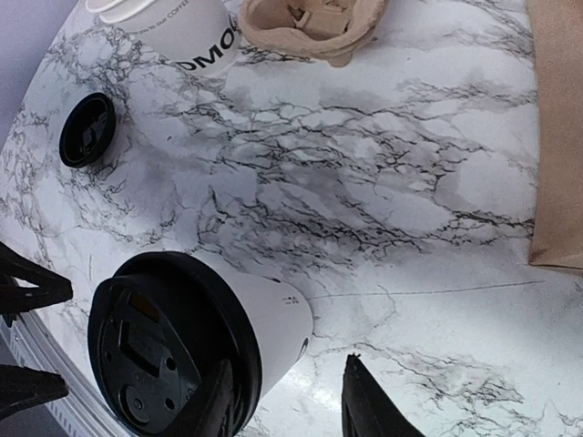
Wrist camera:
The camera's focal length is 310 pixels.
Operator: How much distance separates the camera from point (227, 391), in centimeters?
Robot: 8.3 centimeters.
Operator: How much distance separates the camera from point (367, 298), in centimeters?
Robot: 19.8 centimeters.
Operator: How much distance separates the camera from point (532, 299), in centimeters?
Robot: 16.0 centimeters.
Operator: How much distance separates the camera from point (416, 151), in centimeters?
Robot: 20.1 centimeters.
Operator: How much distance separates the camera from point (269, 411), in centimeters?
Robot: 20.6 centimeters.
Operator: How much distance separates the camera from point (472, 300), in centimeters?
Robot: 17.5 centimeters.
